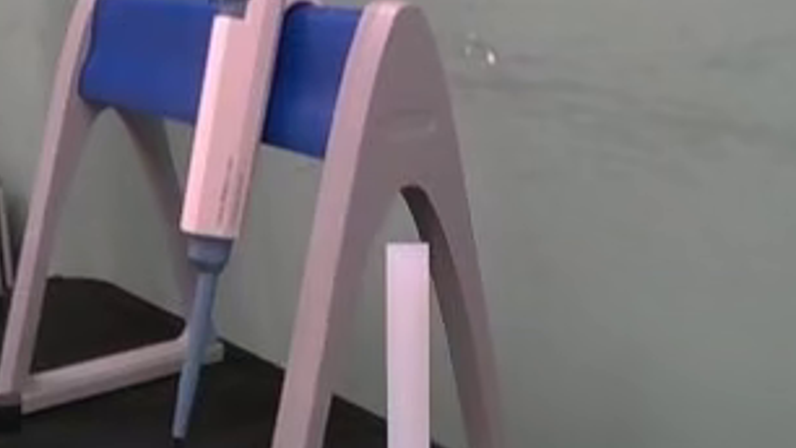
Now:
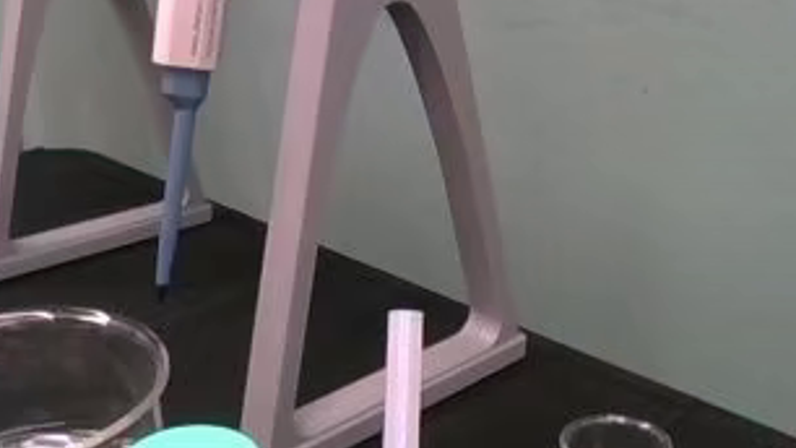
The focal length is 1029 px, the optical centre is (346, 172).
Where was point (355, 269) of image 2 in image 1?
[362, 419]
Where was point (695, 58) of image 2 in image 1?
[691, 219]
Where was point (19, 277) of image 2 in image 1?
[39, 412]
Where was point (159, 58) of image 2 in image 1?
[188, 226]
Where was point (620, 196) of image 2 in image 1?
[618, 346]
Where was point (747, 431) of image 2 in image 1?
out of view
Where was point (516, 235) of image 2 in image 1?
[517, 378]
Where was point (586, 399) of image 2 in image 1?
out of view
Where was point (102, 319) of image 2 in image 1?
out of view
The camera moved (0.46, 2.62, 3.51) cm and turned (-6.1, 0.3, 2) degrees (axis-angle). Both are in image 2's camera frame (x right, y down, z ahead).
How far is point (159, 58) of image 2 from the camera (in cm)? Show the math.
Same point in image 1: (188, 226)
Lens distortion: small
Corrected for the turn = (188, 226) rotated by (6.1, -0.3, -2) degrees = (183, 122)
Parallax in y = 122 − 58 = 64 px
Pixels from centre = 122 − 172 = -50 px
Depth = (focal length × move down − pixels from centre × move ahead) / parallax = (1029 × 2.62 − (-50) × 3.51) / 64 = (2695.98 − (-175.5)) / 64 = 2871.48 / 64 = 44.9 cm
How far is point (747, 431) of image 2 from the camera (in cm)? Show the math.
Same point in image 1: out of view, so can't triangulate
Estimated depth ≈ 45.3 cm
